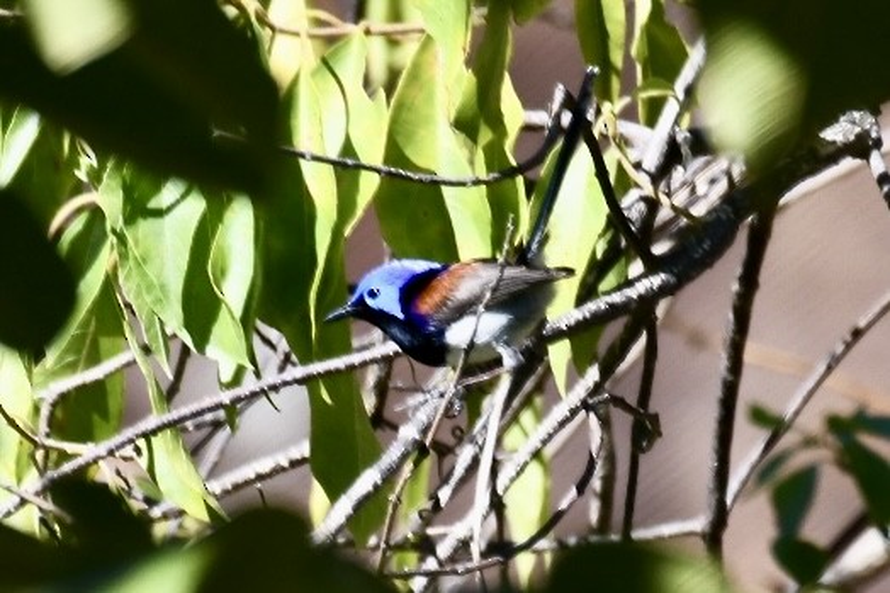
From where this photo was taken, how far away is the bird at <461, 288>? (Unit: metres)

Around 0.526 metres

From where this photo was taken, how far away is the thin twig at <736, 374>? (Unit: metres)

Around 0.431 metres

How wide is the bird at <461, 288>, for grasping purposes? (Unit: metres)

Around 0.035 metres

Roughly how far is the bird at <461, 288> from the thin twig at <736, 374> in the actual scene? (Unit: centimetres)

Around 11.2 centimetres

